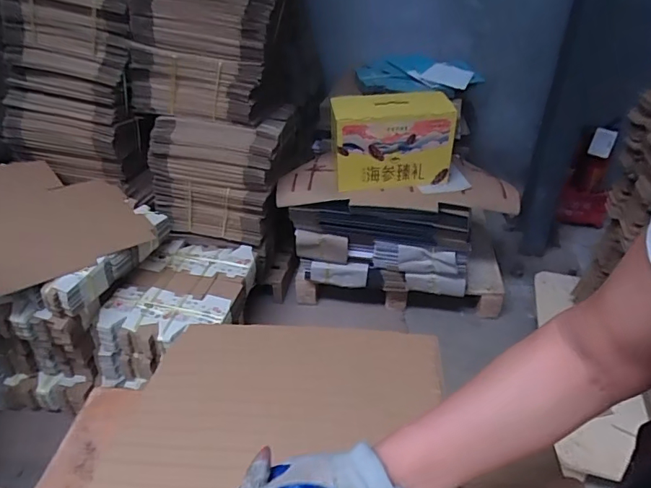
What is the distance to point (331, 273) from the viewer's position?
1.847 meters

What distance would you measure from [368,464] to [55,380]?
1.492 m

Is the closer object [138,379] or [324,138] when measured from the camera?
[138,379]

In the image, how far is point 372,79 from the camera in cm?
219.3

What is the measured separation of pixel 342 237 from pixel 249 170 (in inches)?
16.17

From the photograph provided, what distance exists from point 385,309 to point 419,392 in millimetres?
1306

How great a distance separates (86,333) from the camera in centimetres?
144.3

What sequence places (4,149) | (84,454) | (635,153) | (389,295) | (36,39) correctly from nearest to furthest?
(84,454) → (635,153) → (36,39) → (389,295) → (4,149)

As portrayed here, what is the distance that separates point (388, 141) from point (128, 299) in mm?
1014

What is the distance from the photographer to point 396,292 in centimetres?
190.7

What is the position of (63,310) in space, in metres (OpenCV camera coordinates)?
(-0.751, 0.190, 1.351)

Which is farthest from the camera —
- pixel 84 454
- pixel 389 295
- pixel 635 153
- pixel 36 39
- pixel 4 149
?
pixel 4 149

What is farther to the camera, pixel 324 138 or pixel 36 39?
pixel 324 138

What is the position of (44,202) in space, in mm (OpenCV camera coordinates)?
(-927, -137, 1552)

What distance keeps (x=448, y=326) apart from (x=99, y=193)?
1.407 metres

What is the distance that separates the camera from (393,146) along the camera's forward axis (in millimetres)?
1619

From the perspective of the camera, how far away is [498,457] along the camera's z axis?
398 mm

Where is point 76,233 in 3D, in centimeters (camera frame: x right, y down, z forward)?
(-76.3, -3.2, 143.9)

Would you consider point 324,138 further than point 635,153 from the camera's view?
Yes

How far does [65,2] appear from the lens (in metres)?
1.526

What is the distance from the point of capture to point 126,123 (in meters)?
1.703

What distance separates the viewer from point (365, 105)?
162.6 cm

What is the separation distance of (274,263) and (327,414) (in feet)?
4.664
